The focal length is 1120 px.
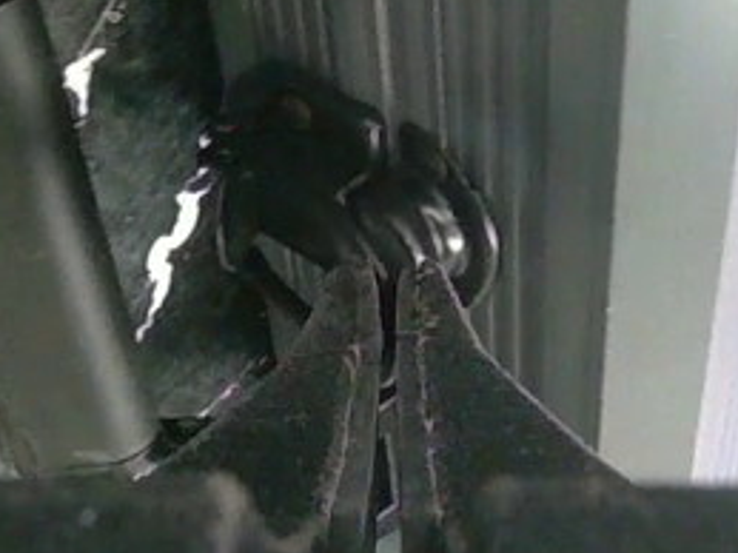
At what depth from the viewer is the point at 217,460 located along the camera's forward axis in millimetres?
84

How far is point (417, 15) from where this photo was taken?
0.147 meters

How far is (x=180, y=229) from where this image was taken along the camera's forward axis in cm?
21.6

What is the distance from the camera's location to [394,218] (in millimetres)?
160

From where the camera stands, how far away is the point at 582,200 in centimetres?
14.4

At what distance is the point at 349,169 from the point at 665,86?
51 millimetres

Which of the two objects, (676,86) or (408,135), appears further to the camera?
(408,135)

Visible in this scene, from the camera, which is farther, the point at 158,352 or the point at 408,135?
the point at 158,352

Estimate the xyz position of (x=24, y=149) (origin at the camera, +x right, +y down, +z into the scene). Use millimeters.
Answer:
(-47, -17, 153)

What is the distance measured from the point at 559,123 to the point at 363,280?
0.032 metres

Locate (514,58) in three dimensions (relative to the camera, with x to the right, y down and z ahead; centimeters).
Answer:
(1.8, -2.8, 14.0)

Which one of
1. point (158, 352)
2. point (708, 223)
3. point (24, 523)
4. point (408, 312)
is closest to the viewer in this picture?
point (24, 523)

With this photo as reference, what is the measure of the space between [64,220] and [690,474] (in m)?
0.105

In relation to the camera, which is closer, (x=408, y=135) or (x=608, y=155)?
(x=608, y=155)

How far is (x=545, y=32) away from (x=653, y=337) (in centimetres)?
4.9

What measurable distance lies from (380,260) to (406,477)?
0.083m

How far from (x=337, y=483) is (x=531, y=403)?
0.024m

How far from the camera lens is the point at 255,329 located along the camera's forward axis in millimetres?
247

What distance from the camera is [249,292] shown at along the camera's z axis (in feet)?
0.786

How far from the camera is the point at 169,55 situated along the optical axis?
0.194m

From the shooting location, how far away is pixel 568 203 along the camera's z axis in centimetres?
14.7

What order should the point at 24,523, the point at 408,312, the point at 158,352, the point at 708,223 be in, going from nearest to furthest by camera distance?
the point at 24,523 → the point at 408,312 → the point at 708,223 → the point at 158,352

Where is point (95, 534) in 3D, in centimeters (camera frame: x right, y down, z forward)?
(-0.8, 0.8, 3.4)
